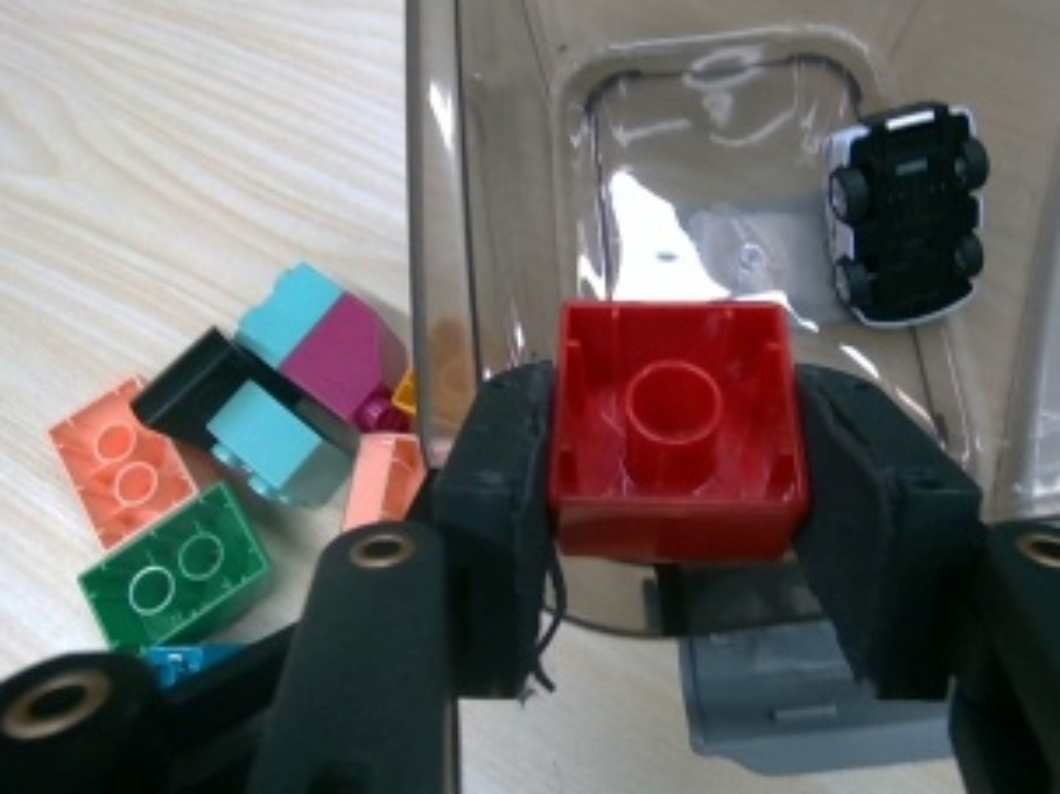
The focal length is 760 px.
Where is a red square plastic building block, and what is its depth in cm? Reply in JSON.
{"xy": [673, 428], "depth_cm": 10.3}
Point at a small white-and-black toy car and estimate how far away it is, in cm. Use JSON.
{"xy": [911, 211], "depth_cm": 22.2}
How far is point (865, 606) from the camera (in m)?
0.074
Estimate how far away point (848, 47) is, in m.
0.292
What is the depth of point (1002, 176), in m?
0.272
